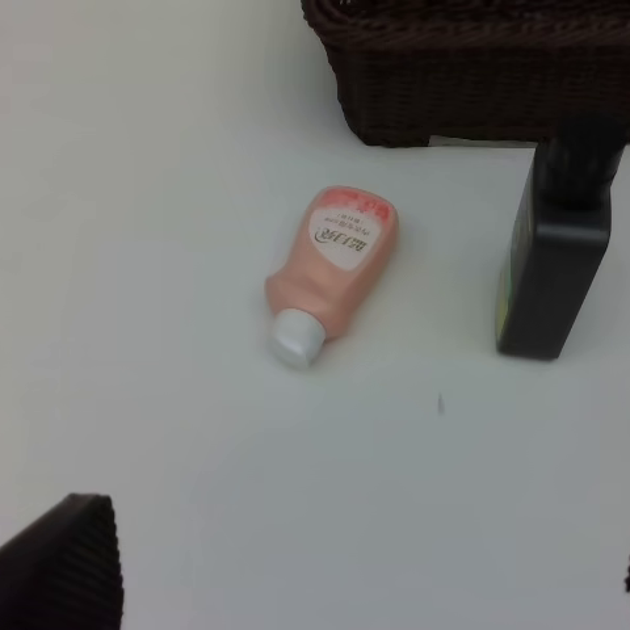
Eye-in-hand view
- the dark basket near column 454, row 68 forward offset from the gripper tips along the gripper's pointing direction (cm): 38.5
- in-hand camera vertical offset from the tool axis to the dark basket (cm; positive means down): -2.8
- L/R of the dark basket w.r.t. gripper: right
